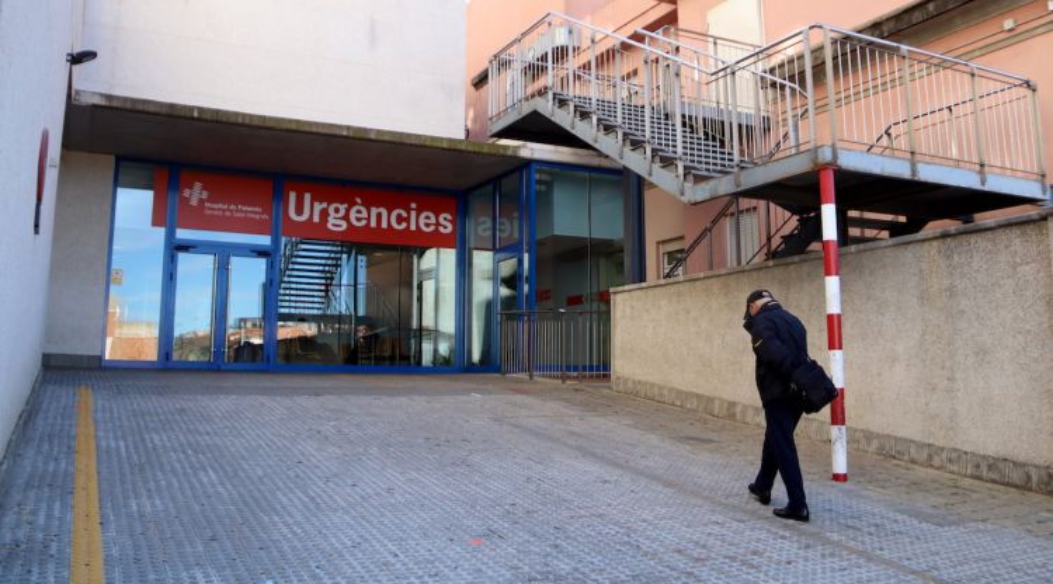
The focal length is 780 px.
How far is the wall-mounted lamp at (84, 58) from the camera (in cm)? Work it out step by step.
Opposite edges: (66, 60), (97, 54)
True span ≈ 37.9 cm
Apparent span = √((97 - 66)² + (60 - 54)²) = 32 px
Distance = focal length × true span / apparent span = 780 × 37.9 / 32 = 923.8 cm
